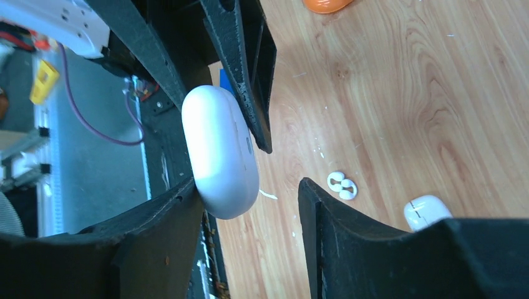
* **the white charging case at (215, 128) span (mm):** 66
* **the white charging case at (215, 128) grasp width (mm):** 31
